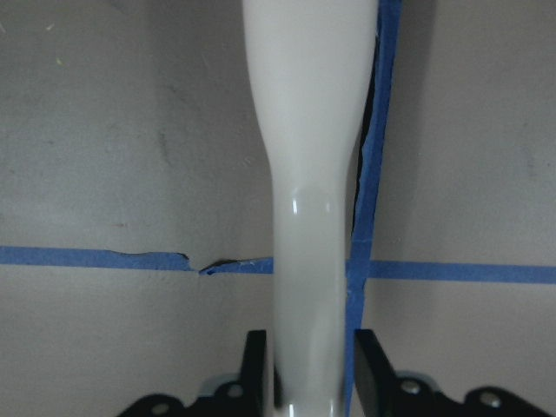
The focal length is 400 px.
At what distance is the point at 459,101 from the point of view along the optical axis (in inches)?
6.70

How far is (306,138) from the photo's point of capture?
0.124 m

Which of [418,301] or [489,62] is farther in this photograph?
[418,301]

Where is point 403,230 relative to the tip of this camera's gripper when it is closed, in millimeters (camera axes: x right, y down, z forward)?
(47, -48, 32)

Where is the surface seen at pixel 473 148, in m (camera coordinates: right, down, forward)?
(0.085, -0.027, 0.178)

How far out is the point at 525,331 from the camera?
21.3 centimetres

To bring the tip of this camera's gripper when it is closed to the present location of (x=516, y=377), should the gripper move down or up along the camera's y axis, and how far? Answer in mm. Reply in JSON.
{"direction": "down", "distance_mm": 36}

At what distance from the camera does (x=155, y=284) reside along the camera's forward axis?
0.206 meters

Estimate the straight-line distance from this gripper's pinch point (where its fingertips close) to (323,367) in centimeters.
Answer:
2.7

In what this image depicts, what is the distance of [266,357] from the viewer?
0.139 metres

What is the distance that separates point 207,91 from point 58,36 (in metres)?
0.063

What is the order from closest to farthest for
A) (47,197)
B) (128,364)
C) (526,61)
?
(526,61) → (47,197) → (128,364)

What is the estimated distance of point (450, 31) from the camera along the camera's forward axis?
160mm

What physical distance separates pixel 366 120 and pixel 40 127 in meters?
0.142

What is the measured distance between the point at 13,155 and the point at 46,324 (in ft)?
0.304

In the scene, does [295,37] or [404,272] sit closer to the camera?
[295,37]

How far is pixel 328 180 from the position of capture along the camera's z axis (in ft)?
0.418

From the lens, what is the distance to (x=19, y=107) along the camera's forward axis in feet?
0.572

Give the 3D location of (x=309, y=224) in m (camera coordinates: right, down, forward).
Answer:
(0.010, 0.005, 0.129)

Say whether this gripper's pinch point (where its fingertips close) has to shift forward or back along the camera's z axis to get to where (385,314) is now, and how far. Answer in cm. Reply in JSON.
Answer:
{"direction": "forward", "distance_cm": 4.9}

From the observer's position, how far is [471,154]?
0.586 ft

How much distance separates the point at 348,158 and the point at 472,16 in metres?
0.085

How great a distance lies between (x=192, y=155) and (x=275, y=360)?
0.311 feet

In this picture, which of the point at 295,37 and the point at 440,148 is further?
the point at 440,148

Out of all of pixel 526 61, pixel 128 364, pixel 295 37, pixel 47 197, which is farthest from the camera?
pixel 128 364

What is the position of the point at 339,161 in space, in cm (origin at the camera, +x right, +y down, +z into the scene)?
(1.9, -1.5, 12.7)

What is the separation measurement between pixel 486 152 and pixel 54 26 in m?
0.190
